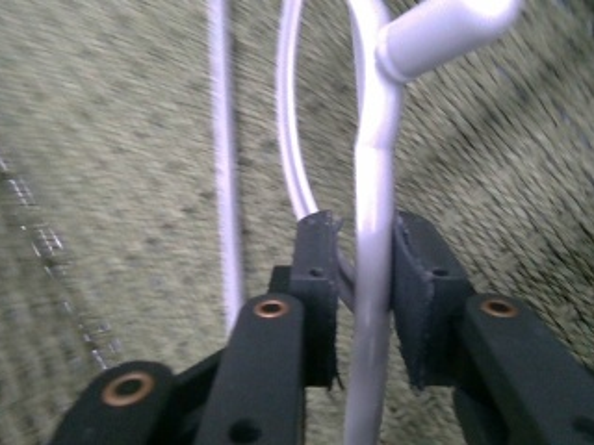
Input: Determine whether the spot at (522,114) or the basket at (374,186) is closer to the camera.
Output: basket at (374,186)
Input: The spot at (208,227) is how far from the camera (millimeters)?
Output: 185
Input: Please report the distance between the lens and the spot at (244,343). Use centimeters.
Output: 6.4
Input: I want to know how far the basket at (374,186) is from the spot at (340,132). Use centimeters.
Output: 8.2
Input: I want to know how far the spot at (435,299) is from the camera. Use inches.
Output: 2.9
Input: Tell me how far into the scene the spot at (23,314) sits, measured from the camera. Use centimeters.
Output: 17.8
